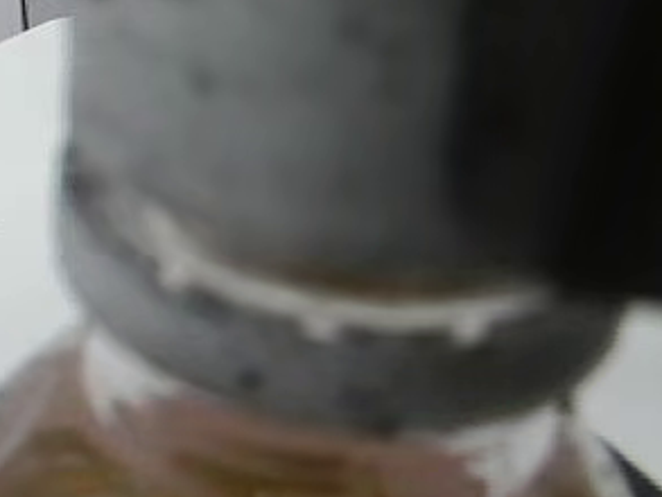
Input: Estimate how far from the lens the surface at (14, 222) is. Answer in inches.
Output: Estimated at 18.2 in.
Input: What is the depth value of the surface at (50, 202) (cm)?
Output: About 48.0 cm.
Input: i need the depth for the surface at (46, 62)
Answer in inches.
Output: It's roughly 25.3 in from the lens.
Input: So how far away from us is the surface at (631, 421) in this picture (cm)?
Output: About 36.1 cm.
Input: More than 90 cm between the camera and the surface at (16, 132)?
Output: nope
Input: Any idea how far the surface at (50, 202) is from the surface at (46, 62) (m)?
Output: The distance is about 0.191 m.
